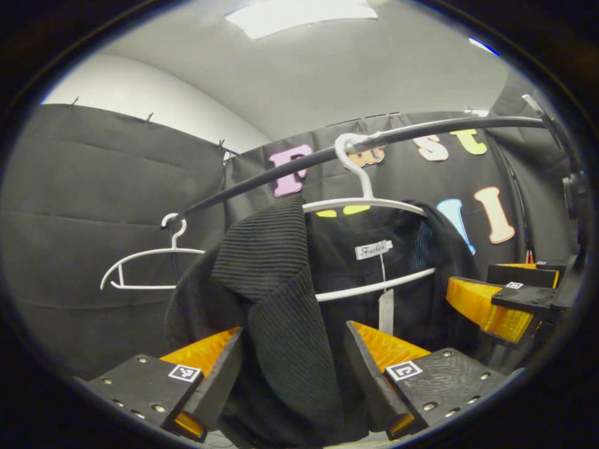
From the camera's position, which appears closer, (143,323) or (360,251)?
(360,251)

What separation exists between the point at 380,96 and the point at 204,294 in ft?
9.814

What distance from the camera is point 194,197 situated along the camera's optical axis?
1080 mm

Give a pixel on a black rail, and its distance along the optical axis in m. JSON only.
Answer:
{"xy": [443, 128], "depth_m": 0.180}

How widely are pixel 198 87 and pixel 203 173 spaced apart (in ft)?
6.396

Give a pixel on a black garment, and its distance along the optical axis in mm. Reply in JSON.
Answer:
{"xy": [268, 261], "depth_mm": 135}

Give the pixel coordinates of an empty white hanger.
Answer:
(143,267)

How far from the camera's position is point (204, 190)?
115.9cm

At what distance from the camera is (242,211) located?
1.216 m

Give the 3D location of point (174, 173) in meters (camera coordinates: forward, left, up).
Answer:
(0.979, 0.734, 0.345)

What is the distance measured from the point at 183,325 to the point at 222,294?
0.052m

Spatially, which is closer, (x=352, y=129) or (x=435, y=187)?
(x=435, y=187)

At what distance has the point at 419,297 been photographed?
0.214 metres

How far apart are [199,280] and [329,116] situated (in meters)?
3.116

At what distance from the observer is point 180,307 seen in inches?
5.20

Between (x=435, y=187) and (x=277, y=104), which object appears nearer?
(x=435, y=187)

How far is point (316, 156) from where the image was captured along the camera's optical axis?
0.836ft

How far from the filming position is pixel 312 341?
114 mm

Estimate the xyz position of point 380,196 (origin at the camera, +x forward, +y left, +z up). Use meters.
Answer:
(0.954, -0.413, 0.165)

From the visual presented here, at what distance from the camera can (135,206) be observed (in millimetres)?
716
